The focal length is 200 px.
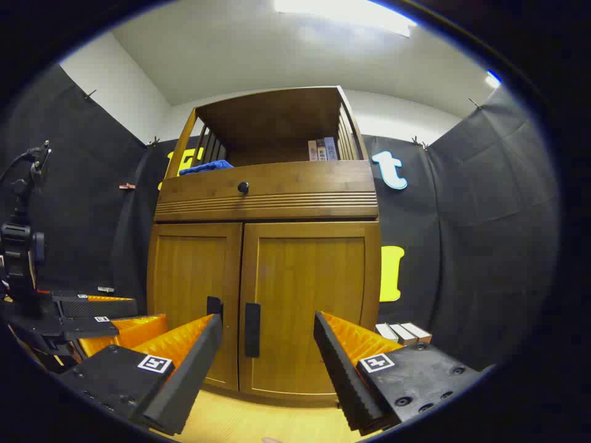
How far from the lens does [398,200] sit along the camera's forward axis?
918mm

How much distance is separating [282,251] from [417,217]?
0.842 meters

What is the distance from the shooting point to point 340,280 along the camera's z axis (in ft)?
1.167

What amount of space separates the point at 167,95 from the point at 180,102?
8.26 inches

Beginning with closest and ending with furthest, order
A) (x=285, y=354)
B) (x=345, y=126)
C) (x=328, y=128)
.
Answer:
(x=285, y=354) → (x=345, y=126) → (x=328, y=128)

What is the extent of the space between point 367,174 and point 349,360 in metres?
0.411

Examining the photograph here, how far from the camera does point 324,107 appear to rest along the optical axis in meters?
0.649

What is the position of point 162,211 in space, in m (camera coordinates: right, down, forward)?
(-0.349, -0.031, 0.434)

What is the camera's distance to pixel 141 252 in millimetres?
825

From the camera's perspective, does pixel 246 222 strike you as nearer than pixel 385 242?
Yes

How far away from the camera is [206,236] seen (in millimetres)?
407

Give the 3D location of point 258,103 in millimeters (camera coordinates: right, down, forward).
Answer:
(-126, -524, 629)

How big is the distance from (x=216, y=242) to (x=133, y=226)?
83.1 centimetres

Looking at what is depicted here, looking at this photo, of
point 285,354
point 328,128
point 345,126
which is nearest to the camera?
point 285,354

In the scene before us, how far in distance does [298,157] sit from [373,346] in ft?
2.906

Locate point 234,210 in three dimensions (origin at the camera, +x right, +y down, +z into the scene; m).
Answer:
(-0.134, -0.027, 0.417)

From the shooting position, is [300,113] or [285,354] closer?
[285,354]

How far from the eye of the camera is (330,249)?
37.4 centimetres

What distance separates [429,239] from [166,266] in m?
1.117

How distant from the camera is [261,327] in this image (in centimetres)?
34.5

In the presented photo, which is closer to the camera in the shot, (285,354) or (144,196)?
(285,354)

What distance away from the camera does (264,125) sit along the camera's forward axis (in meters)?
0.760

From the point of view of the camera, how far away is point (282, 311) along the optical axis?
351 mm
